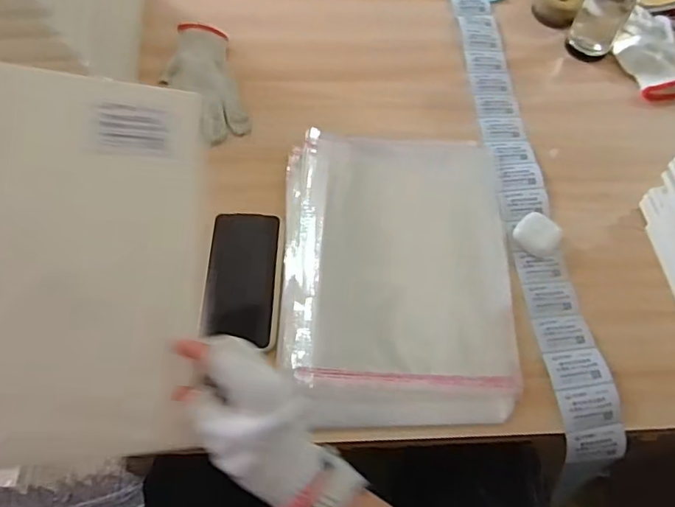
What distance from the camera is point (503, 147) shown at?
2.247 feet

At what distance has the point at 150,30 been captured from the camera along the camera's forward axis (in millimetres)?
752

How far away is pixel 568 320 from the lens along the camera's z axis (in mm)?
586

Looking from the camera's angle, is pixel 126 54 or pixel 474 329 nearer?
pixel 474 329

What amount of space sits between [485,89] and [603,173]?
0.19m

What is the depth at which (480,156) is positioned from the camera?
25.50 inches

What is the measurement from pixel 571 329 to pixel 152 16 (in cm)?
68.1

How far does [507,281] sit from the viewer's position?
590 mm

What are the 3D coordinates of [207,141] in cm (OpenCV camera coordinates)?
(-16.3, -14.0, 67.8)

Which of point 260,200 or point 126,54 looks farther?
point 126,54

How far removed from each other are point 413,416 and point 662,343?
281 millimetres

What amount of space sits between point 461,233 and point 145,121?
0.36 meters

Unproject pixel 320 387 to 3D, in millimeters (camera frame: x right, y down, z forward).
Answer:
(-17, 132, 530)

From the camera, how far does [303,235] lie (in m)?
0.61

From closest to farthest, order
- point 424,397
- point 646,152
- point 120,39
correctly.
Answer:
point 424,397 < point 646,152 < point 120,39

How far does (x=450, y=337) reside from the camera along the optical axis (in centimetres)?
56.3

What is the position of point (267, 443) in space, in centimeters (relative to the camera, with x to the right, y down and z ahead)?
(-4.7, 12.6, 35.8)

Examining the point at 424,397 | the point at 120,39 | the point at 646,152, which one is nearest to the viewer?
the point at 424,397

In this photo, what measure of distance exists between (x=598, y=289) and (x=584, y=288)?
0.01 metres

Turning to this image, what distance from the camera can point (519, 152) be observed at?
68.1 cm

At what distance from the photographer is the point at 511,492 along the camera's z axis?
1.794 ft

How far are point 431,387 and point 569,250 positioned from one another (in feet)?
0.83
